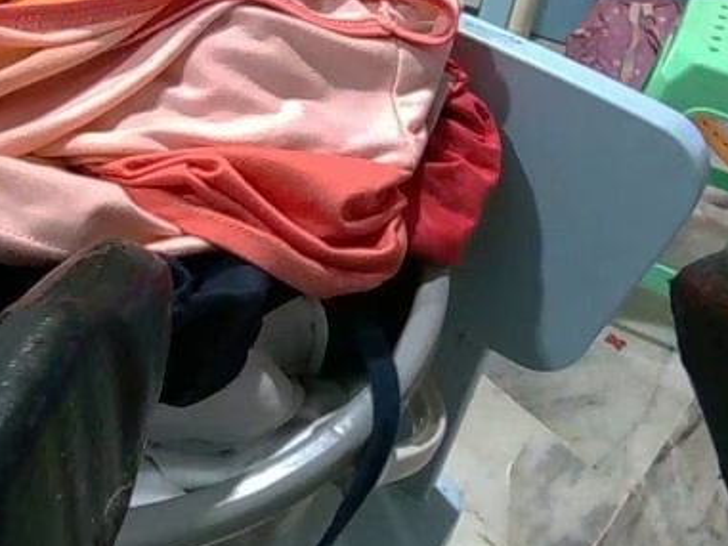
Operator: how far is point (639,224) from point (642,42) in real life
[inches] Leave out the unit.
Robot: 50
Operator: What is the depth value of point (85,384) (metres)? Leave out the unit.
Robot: 0.07
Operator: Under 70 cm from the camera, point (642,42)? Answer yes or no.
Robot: No.
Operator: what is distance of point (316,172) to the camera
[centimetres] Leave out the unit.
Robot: 30
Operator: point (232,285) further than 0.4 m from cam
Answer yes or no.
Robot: No.
